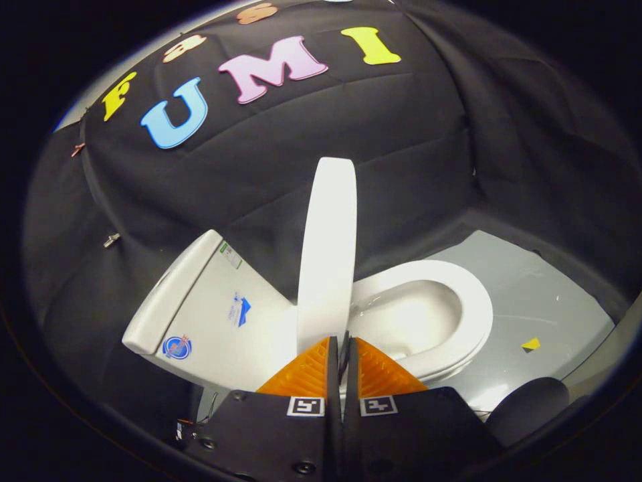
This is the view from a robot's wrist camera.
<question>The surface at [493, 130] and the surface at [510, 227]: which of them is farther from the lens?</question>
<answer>the surface at [510, 227]</answer>
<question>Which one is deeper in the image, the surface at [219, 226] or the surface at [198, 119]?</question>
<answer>the surface at [219, 226]</answer>
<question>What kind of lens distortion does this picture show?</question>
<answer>Wide-angle fisheye distortion, with dark corners</answer>
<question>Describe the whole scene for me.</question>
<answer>A white toilet with stickers on its tank stands on a grey surface in front of a dark cloth backdrop. Colourful cut-out letters are fixed to the cloth above it. A gripper with orange fingers and black-and-white square markers reaches in from the bottom of the view.</answer>
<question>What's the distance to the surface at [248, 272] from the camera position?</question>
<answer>around 56.4 cm</answer>
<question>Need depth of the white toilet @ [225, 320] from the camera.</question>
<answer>around 39.3 cm</answer>
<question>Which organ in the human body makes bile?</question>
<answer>The liver</answer>
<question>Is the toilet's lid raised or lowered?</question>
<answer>The toilet's lid is raised.</answer>
